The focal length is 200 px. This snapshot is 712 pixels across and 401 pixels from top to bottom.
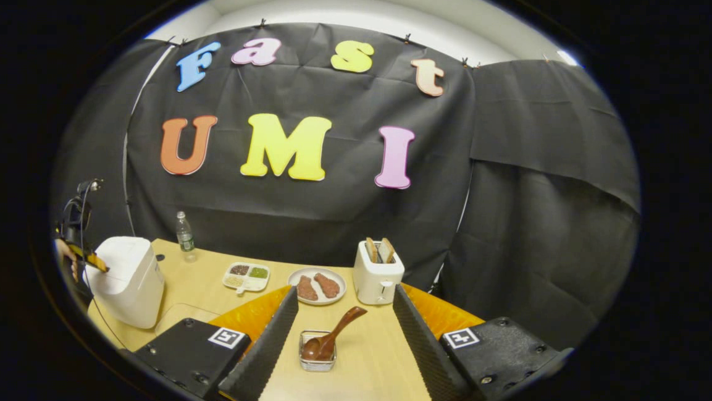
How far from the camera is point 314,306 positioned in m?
0.524

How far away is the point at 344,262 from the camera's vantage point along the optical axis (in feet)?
2.983

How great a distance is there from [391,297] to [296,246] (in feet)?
1.609

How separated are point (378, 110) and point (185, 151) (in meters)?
0.937

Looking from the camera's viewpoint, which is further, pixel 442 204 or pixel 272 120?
pixel 442 204

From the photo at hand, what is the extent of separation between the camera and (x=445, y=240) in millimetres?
994

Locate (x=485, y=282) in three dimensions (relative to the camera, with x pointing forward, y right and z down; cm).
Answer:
(70.3, 61.2, 41.3)

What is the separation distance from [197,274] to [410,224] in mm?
963

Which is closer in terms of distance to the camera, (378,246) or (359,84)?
(378,246)

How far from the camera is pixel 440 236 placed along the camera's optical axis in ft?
3.221

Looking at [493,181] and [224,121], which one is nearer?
[224,121]

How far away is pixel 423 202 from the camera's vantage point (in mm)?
929

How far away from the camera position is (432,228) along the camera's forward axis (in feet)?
3.157

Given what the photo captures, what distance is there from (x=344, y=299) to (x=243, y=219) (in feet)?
1.858

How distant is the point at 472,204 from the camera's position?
0.900 meters

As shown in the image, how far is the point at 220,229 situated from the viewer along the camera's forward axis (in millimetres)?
740

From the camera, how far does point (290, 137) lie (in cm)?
79.0

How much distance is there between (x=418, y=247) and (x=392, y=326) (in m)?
0.567

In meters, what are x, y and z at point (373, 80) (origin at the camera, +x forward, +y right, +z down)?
(0.815, 0.095, -0.675)

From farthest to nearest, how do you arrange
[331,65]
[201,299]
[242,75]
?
1. [331,65]
2. [242,75]
3. [201,299]

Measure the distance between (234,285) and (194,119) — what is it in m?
0.844

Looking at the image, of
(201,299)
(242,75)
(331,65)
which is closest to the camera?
(201,299)

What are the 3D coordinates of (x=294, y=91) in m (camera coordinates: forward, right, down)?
(0.757, -0.271, -0.579)
